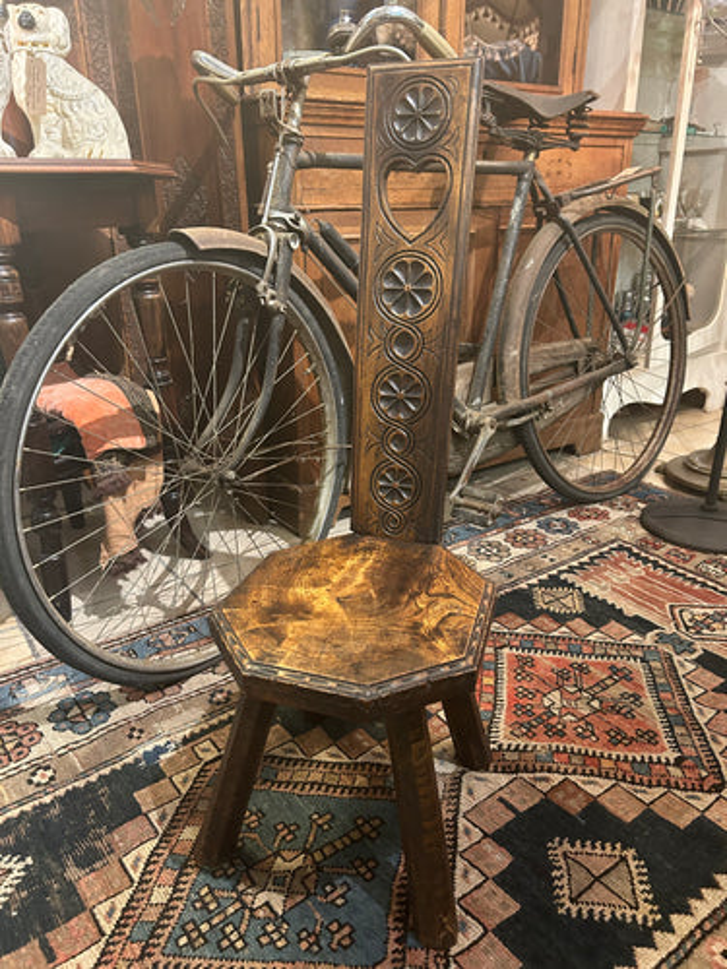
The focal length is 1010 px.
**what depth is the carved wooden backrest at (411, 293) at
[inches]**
49.7 inches or so.

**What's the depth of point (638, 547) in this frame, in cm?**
I'd estimate 197.8 centimeters.

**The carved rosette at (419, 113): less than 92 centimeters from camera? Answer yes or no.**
No

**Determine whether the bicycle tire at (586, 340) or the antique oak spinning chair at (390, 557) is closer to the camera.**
The antique oak spinning chair is closest.

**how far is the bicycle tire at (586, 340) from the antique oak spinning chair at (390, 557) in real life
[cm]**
Looks like 109.6 centimeters.

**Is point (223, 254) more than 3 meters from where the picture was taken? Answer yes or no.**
No

